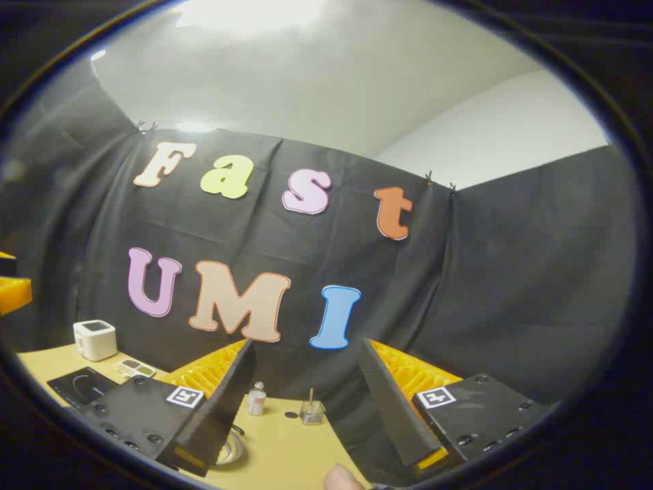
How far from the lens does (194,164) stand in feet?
2.733

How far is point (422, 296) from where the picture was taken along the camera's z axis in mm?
941

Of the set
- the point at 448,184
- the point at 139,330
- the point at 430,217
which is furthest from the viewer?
the point at 448,184

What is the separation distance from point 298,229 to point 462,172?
49.81 inches

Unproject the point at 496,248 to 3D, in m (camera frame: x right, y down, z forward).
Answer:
(0.756, 0.010, 0.756)

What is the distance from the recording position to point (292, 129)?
91.53 inches

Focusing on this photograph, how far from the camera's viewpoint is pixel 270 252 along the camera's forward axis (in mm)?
837

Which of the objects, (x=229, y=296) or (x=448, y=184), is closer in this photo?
(x=229, y=296)

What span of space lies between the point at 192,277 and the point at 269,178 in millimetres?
585

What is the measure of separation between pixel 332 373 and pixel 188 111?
278.8cm

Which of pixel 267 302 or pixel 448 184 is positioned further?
pixel 448 184

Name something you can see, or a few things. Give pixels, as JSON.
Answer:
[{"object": "table", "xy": [284, 454]}]

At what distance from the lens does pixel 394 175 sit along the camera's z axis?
1.113m

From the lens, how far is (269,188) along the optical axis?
911mm

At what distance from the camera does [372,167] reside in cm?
109.1

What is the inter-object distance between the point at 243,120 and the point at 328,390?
2.853 m

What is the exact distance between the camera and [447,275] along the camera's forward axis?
3.074 feet

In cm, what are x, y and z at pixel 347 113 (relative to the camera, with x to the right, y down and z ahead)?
(26.2, -169.4, 208.9)
